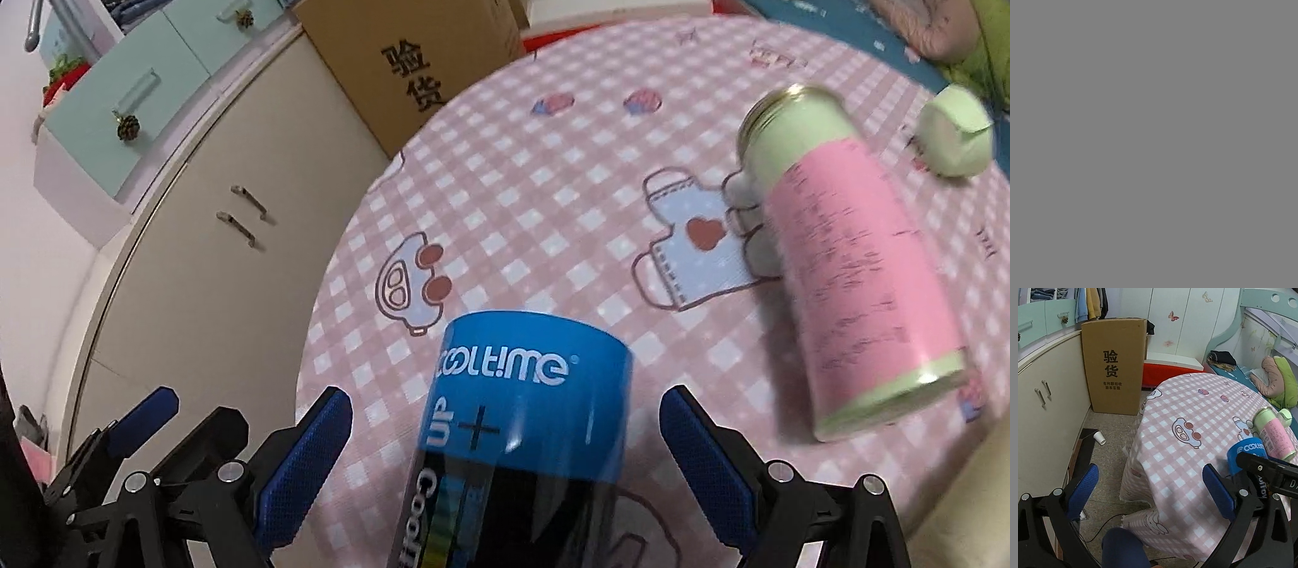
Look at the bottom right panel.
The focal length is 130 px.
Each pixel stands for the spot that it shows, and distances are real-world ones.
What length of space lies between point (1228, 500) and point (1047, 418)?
0.75 m

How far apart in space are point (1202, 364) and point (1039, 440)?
1.84 meters

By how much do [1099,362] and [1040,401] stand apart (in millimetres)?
546

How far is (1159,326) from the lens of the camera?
119.3cm

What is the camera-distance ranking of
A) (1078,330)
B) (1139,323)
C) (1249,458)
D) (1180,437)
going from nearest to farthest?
(1249,458), (1180,437), (1139,323), (1078,330)

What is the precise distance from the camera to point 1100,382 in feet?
3.12

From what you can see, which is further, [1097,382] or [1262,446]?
[1097,382]

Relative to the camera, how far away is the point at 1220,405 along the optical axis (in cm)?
30.9

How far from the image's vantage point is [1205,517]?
13.8 cm

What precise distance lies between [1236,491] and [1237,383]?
50.7 cm

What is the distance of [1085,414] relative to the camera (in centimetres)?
104.1

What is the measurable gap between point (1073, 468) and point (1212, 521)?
966 millimetres

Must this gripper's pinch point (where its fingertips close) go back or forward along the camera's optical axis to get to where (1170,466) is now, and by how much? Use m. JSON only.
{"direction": "forward", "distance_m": 0.053}

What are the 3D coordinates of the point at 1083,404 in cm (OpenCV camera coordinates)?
(-61.3, -19.7, 96.8)

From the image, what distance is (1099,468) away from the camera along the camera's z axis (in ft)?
2.78

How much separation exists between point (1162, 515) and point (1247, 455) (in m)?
0.12

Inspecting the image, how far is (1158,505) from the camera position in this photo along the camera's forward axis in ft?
0.47

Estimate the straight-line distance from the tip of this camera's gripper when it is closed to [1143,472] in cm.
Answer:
7.1

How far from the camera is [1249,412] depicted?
319 mm

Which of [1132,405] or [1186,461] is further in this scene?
[1132,405]

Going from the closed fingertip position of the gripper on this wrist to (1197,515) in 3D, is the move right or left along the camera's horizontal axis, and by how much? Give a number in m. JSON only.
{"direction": "right", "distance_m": 0.061}

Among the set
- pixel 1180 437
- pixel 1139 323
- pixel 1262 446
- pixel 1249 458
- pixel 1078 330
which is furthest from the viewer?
pixel 1078 330

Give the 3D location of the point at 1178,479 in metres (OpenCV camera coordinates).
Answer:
(0.029, 0.070, 0.172)

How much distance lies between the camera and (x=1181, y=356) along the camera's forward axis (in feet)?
4.82

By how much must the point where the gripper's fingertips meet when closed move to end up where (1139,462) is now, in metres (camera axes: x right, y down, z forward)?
(-0.018, 0.015, 0.061)

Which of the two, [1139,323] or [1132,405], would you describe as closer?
[1139,323]

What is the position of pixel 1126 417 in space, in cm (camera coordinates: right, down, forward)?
(-28.6, -9.5, 120.2)
